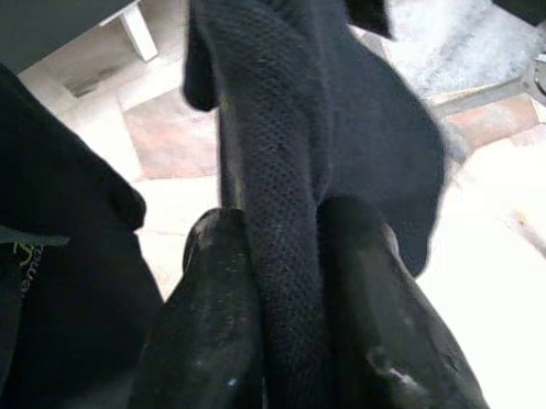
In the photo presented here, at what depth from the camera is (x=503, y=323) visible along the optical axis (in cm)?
74.7

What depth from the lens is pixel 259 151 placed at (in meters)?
0.067

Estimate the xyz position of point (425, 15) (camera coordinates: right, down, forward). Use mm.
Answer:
(354, -439, 1039)

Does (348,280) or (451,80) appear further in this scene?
(451,80)

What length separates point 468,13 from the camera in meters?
1.034

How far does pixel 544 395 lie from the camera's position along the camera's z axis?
2.295ft

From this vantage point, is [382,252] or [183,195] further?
[183,195]

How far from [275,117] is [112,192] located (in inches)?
14.45

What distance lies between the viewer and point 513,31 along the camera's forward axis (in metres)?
1.005

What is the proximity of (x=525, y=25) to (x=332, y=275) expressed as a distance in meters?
1.170

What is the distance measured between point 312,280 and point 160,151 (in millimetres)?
912

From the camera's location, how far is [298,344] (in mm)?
65

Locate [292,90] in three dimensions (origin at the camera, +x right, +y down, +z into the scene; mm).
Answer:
(3, -17, 66)

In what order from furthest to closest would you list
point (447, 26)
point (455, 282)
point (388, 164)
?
point (447, 26) > point (455, 282) > point (388, 164)

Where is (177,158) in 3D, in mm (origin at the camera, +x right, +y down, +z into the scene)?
(-200, -95, 925)

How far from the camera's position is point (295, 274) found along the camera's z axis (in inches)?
2.58

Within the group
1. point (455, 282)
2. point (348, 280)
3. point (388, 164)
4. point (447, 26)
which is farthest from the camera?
point (447, 26)

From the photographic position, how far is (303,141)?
68 mm

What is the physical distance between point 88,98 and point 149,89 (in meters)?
0.143

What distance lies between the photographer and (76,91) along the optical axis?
1015 mm

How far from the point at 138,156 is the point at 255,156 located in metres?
0.916

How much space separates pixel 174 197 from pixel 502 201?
62.5 cm

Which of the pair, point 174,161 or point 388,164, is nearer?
point 388,164
